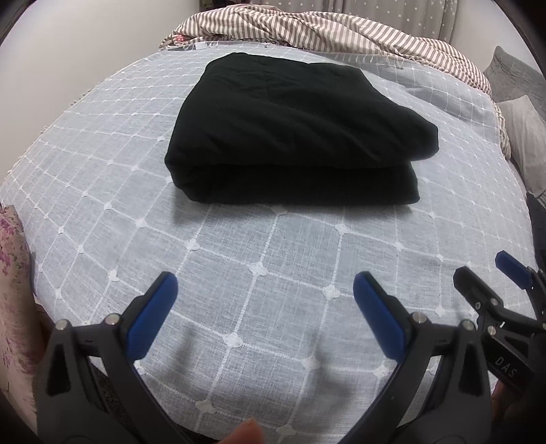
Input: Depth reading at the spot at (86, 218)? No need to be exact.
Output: The camera is 191mm from the spot at (86, 218).
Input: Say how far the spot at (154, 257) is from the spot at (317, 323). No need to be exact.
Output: About 153mm apart.
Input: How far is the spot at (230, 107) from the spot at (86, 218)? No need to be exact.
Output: I'd say 218mm.
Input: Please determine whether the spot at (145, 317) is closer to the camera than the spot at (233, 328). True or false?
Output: true
